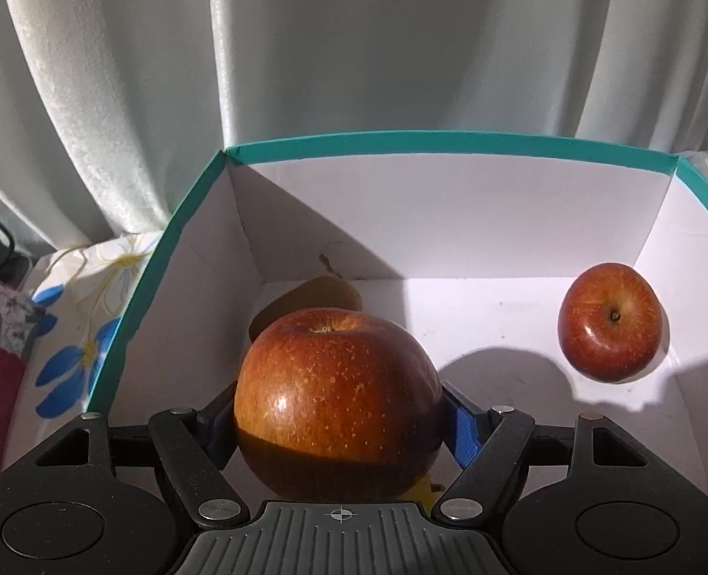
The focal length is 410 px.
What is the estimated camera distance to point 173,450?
0.253ft

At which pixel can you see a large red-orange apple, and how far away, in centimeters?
(337, 401), 9.8 centimeters

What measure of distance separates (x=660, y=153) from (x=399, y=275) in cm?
19.4

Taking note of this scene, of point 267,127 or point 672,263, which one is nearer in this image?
point 672,263

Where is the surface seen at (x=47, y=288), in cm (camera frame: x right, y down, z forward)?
(-28.2, 0.0, 30.2)

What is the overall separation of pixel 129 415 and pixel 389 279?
7.60 inches

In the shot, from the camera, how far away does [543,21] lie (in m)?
0.268

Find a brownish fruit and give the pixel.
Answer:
[309,302]

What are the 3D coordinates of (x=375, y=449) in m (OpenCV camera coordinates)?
(0.006, 0.041, 0.097)

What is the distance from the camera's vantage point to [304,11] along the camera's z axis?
0.232 m

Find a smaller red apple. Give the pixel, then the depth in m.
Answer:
(610, 322), 0.185 m

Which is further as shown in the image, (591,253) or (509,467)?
(591,253)

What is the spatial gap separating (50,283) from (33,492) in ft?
1.123

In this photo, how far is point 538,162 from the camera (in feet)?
0.675

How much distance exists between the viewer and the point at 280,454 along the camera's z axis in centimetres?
9.8

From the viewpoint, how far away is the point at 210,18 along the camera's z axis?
0.219 metres

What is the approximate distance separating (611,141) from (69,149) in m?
0.516

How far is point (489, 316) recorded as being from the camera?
25.1 centimetres

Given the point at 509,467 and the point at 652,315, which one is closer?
the point at 509,467

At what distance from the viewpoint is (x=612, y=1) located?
0.817 feet
